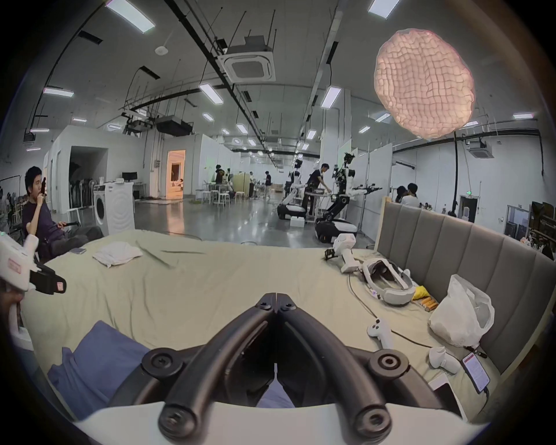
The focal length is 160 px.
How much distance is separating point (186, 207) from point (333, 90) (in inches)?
205.47

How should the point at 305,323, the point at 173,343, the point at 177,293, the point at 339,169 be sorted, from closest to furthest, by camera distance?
the point at 305,323, the point at 173,343, the point at 177,293, the point at 339,169

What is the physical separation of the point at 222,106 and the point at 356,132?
18.094 feet

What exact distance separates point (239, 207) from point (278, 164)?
2787 mm

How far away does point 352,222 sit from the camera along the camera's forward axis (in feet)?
12.15

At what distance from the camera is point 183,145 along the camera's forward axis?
584.5 cm

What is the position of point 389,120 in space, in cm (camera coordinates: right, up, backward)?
(456.6, 420.5, -489.8)

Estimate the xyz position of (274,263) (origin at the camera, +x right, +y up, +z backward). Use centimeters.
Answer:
(-1.8, -19.6, -78.1)

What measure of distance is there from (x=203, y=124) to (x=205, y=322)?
314.12 inches

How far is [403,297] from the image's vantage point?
17.16 inches

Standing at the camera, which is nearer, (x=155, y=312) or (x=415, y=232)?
(x=155, y=312)

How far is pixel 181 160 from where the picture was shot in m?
6.10

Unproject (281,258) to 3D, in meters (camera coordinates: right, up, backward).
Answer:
(0.015, -0.186, -0.841)

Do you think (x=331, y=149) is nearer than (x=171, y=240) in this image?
No

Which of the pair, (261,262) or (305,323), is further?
(261,262)

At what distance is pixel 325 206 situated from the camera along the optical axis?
4344 millimetres

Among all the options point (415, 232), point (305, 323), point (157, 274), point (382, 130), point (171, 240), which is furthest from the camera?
point (382, 130)

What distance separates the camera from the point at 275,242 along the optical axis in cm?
246.3

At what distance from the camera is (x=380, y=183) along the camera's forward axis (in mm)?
2410

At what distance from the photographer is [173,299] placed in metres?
0.43

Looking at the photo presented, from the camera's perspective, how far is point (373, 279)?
638mm

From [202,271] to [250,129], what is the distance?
24.855 feet

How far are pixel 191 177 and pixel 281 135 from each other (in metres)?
4.39
